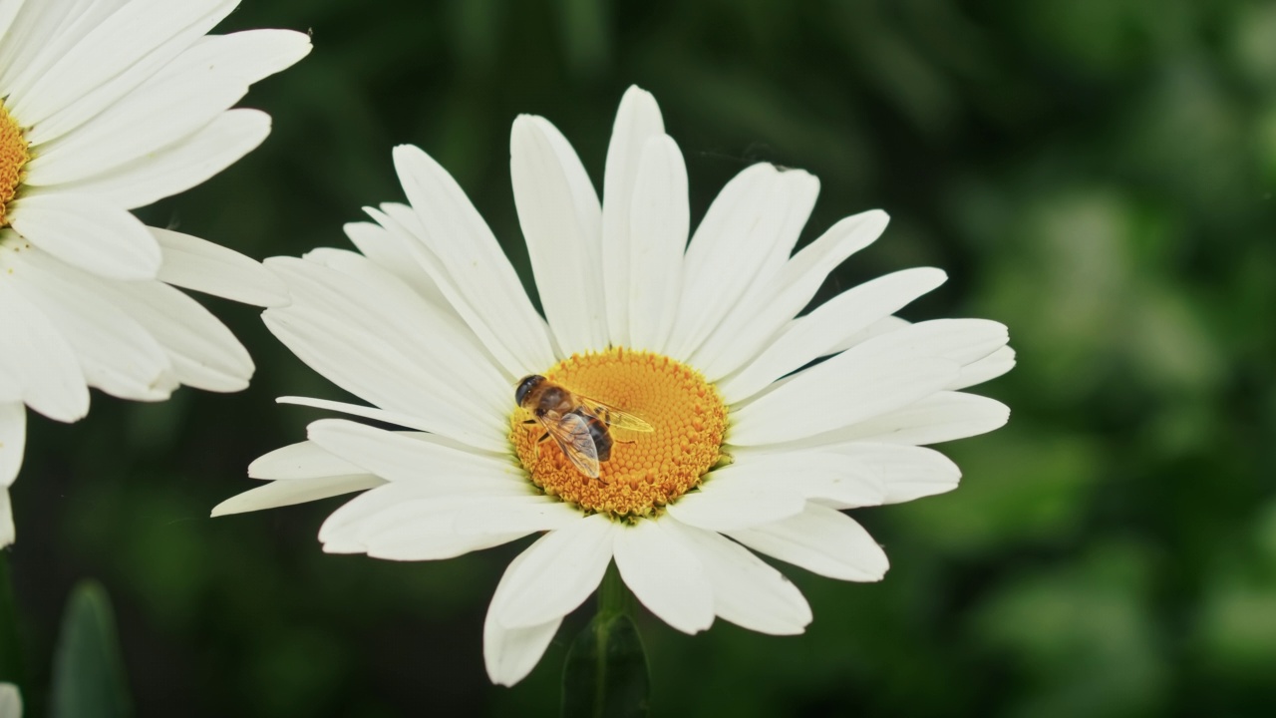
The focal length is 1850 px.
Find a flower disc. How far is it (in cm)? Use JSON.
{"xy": [630, 451], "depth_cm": 20.2}
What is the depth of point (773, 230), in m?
0.207
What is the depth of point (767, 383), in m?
0.203
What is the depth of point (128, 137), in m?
0.176
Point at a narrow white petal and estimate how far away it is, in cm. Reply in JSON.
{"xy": [868, 381], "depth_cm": 18.7}
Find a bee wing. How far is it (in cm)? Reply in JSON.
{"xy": [614, 416], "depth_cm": 20.8}
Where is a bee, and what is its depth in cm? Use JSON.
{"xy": [574, 421], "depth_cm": 19.4}
